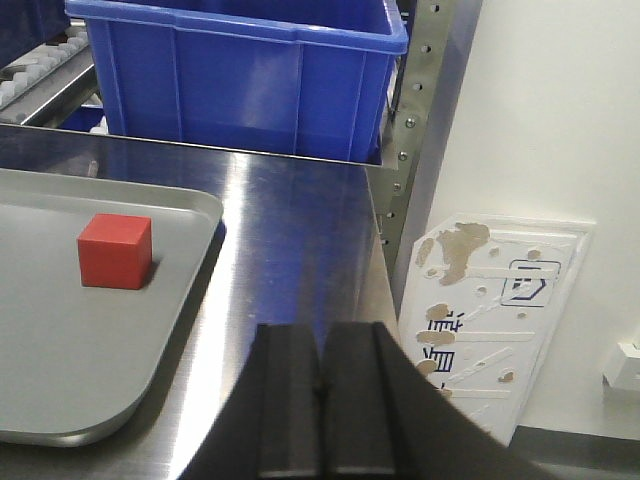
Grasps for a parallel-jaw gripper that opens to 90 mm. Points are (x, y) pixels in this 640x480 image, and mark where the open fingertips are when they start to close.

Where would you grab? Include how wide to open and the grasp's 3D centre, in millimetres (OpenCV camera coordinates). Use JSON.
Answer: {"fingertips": [[75, 262], [164, 269]], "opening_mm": 56, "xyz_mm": [-130, 28, 324]}

